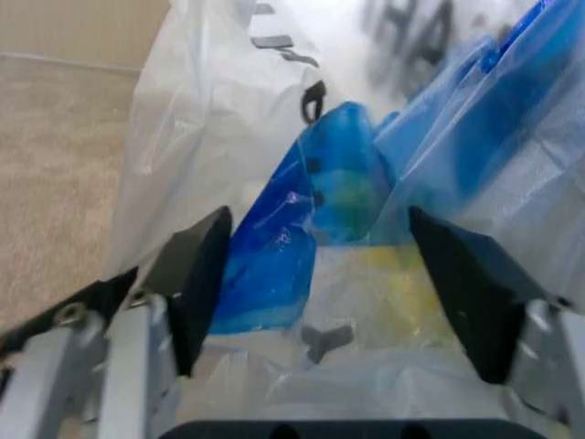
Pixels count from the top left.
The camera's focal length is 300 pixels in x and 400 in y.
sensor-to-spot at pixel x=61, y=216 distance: 0.744 m
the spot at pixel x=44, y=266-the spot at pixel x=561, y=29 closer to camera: the spot at pixel x=561, y=29
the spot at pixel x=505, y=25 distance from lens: 0.132 m
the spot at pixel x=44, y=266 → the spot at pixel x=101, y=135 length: 0.580 m
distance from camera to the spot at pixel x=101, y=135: 1.086 m
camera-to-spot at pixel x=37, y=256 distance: 0.642 m
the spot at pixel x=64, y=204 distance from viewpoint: 0.780 m
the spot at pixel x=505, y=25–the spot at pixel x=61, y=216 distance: 0.911 m
